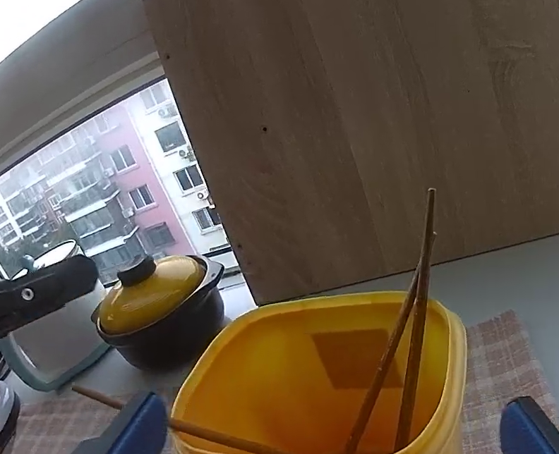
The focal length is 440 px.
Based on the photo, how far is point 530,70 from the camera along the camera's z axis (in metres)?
0.39

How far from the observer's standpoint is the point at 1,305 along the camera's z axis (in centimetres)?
14.5

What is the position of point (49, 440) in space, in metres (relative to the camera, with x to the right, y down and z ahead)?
(-0.307, 0.261, 0.453)

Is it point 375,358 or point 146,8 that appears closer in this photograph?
point 375,358

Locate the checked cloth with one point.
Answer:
(496, 367)

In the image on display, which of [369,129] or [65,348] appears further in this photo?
[65,348]

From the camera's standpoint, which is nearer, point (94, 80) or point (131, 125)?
point (94, 80)

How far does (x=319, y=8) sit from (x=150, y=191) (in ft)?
1.29

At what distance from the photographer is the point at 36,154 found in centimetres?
67.1

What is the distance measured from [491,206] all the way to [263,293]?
0.30m

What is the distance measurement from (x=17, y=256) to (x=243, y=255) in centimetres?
55.8

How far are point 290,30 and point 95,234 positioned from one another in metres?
0.50

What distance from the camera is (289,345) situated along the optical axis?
0.890 feet

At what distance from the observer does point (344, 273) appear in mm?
515

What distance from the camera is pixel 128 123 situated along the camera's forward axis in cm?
62.8

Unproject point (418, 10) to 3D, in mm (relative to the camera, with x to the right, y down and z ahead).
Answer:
(136, -230, 397)

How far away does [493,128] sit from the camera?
42.0cm

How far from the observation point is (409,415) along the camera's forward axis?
8.38 inches
